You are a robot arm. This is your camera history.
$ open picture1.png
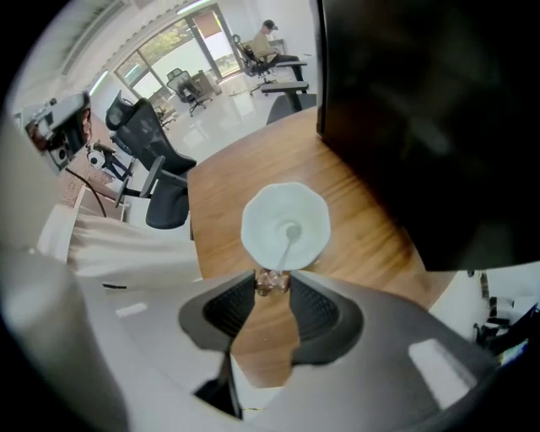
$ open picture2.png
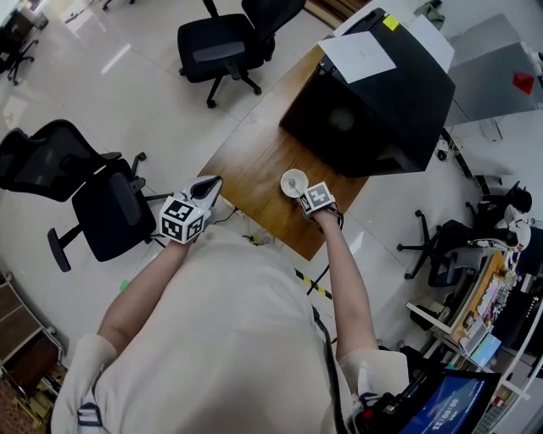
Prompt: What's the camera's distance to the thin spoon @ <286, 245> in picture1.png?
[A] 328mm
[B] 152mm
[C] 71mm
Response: [B] 152mm

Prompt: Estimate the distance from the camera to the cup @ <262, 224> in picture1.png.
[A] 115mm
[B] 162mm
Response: [B] 162mm

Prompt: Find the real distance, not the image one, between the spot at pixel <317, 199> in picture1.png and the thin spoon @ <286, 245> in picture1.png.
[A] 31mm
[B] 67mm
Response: [B] 67mm

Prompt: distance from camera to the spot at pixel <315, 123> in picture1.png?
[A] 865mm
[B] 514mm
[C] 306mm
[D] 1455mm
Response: [C] 306mm

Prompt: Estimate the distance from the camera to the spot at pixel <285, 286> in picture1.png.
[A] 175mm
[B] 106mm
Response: [B] 106mm

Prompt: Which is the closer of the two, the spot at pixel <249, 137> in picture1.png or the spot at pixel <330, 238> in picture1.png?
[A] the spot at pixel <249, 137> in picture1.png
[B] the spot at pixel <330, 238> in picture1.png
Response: [B] the spot at pixel <330, 238> in picture1.png

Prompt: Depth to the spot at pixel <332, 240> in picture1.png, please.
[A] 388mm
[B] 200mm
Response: [B] 200mm

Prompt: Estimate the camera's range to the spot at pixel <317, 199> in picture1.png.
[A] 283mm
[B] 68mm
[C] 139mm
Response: [C] 139mm

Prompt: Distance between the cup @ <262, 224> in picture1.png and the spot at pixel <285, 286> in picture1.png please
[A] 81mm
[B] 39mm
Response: [A] 81mm

